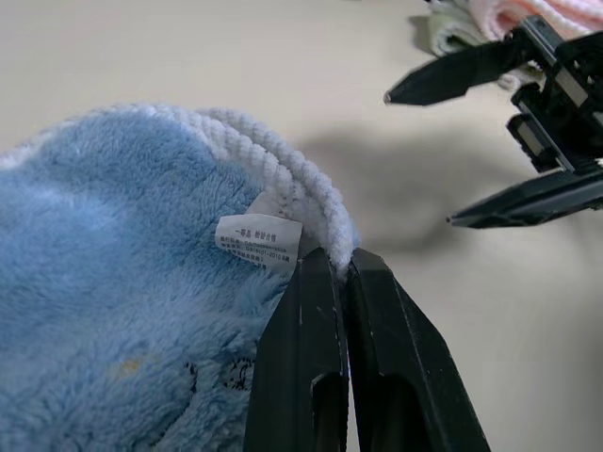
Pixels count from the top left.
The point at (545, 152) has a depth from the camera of 18.4 centimeters.
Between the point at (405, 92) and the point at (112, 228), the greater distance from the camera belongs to the point at (405, 92).
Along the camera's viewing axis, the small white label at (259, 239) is 10.9 centimeters out.
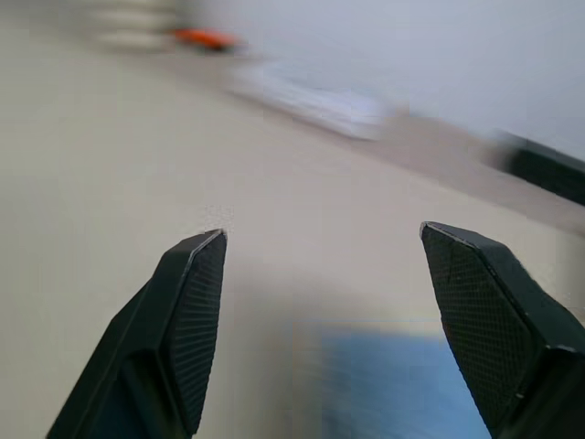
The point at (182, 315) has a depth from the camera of 6.5 centimeters.
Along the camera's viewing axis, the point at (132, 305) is 6.6 centimeters out.
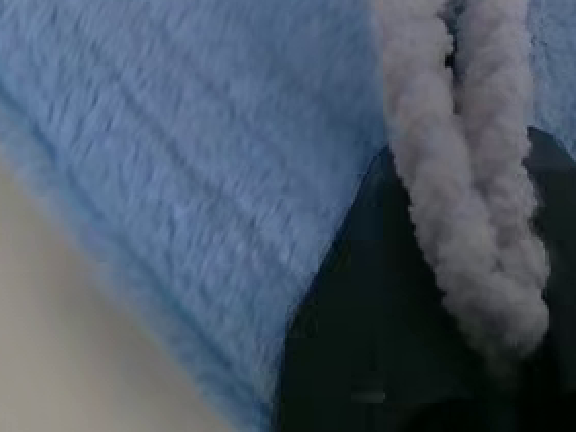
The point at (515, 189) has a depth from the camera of 6.6 centimeters.
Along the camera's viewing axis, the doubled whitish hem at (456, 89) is 7.3 centimeters out.
